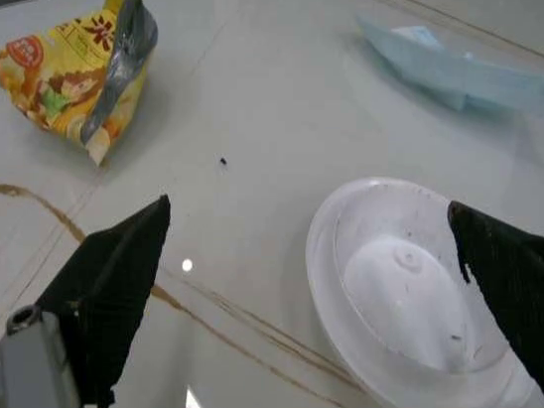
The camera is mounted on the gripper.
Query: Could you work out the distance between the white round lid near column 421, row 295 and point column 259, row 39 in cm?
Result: About 21.0 centimetres
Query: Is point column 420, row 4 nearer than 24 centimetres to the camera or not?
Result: No
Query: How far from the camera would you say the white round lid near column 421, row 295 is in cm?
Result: About 14.4 centimetres
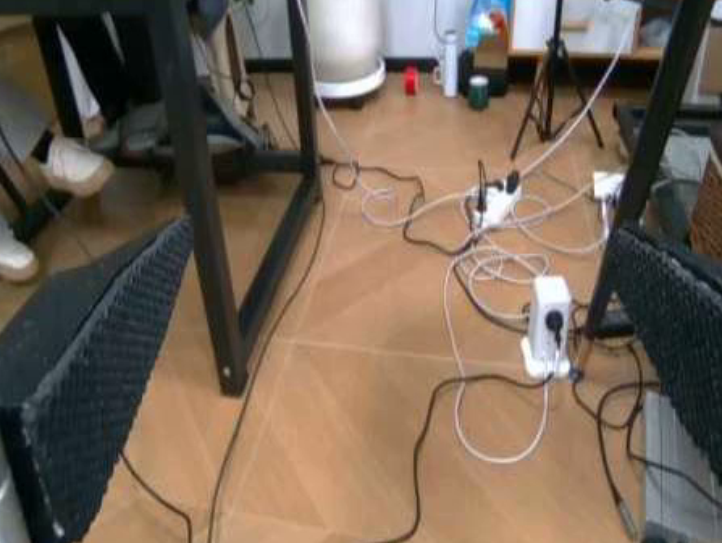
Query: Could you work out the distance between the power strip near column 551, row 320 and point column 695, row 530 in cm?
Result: About 37.7 centimetres
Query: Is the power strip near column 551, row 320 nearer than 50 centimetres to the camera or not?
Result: No
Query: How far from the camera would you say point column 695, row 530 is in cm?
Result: About 88.5 centimetres
